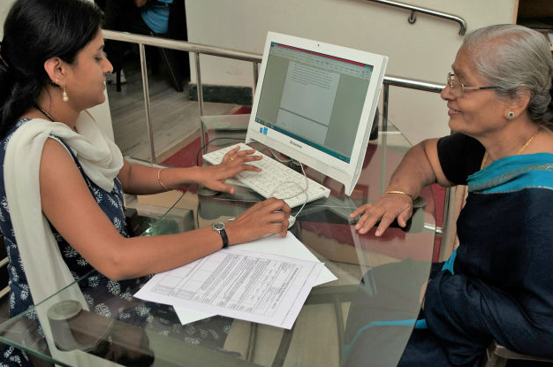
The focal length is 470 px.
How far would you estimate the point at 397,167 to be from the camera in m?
1.51

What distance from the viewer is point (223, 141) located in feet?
6.17

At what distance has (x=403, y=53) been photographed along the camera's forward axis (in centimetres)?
360

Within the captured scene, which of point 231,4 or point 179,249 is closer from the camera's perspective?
point 179,249

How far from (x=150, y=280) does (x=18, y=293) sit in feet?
1.53

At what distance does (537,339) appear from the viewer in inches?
38.1

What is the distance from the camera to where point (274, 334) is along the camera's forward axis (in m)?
0.89

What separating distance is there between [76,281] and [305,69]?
87 centimetres

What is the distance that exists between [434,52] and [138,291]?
3.17m

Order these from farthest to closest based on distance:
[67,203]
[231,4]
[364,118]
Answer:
[231,4] > [364,118] > [67,203]

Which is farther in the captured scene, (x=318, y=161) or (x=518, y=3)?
(x=518, y=3)

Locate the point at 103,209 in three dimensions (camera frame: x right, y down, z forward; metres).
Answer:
(-0.45, 0.07, 1.23)

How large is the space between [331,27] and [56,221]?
10.2 feet

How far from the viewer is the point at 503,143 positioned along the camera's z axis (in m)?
1.18

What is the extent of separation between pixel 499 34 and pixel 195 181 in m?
0.95

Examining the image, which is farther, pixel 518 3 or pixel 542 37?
pixel 518 3

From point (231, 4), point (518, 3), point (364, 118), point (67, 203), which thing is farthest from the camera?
point (231, 4)

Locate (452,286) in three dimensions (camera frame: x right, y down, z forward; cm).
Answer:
(43, 25, 113)

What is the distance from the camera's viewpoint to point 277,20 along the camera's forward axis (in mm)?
3828

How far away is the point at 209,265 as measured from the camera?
106 centimetres

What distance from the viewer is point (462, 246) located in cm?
123

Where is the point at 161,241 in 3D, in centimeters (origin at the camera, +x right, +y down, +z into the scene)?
(-26, 13, 106)

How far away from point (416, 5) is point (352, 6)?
1.62ft
